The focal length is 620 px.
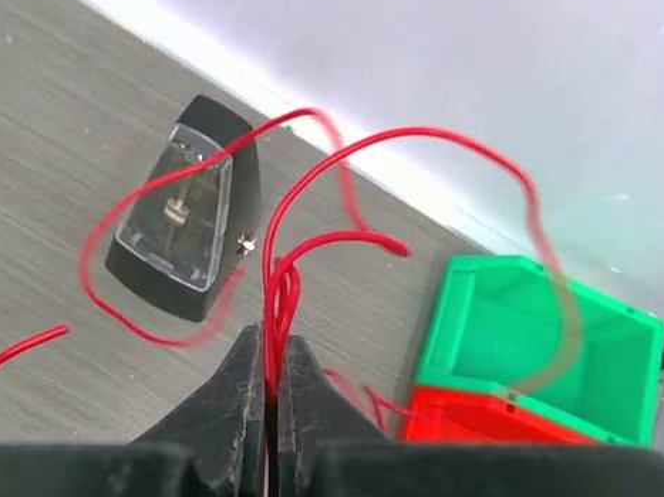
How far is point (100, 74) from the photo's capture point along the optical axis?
545 millimetres

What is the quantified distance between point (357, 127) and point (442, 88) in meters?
0.107

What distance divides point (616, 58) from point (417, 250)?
0.231 meters

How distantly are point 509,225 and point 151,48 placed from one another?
38.0 cm

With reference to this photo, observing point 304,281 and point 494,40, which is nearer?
point 494,40

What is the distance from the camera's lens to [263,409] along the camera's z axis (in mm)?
98

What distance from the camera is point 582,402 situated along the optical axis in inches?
22.52

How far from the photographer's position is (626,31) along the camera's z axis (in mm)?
405

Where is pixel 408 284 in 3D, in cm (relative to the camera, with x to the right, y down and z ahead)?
(6.9, 3.4, 56.9)

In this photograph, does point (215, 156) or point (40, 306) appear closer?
point (215, 156)

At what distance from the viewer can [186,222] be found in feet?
1.274

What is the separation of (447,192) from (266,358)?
508 millimetres

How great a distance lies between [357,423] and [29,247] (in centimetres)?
45.9

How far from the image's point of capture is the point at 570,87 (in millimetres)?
455

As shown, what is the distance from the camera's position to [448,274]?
0.549m

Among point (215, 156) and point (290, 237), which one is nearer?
point (215, 156)

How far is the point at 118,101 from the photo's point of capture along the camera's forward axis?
1.775 ft

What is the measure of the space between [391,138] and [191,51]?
0.206m

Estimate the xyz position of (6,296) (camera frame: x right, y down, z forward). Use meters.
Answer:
(-0.253, 0.037, 0.458)

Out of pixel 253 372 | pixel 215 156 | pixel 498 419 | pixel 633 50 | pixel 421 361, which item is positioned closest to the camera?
pixel 253 372

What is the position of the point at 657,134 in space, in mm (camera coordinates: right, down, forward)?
(230, -81, 456)

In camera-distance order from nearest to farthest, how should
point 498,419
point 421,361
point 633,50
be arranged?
point 633,50
point 498,419
point 421,361

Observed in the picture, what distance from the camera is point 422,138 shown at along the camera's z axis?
566mm
